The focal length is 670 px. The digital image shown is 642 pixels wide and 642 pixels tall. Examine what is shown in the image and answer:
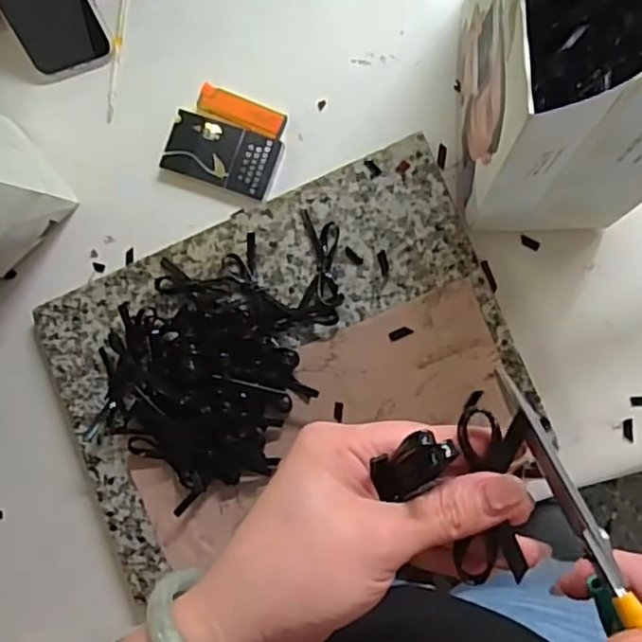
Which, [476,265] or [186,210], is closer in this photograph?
[476,265]

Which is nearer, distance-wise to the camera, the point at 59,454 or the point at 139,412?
the point at 139,412

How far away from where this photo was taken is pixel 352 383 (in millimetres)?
549

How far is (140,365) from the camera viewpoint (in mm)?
561

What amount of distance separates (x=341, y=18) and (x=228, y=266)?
0.24 meters

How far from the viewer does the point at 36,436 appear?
24.83 inches

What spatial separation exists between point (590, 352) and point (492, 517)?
12.86 inches

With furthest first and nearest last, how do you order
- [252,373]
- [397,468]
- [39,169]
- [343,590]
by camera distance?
1. [39,169]
2. [252,373]
3. [397,468]
4. [343,590]

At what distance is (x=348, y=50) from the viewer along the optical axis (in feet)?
1.90

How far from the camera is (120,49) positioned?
0.61m

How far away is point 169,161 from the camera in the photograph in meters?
0.59

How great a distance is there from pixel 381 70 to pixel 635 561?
0.44m

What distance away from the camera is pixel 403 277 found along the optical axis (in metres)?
0.55

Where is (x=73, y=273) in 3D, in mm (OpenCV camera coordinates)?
(-227, -44, 611)

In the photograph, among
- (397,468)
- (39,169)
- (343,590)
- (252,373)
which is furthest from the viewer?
(39,169)

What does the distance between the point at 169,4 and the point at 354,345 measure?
352 millimetres

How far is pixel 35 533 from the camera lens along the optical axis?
0.63 meters

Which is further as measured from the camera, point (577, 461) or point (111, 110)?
point (111, 110)

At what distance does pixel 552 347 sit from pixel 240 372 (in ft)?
0.83

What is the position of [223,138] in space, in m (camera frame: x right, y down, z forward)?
(-0.084, -0.159, 0.580)

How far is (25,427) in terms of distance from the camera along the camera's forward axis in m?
0.63

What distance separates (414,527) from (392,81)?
43.3cm

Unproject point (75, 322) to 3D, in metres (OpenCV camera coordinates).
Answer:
(-0.217, 0.001, 0.588)
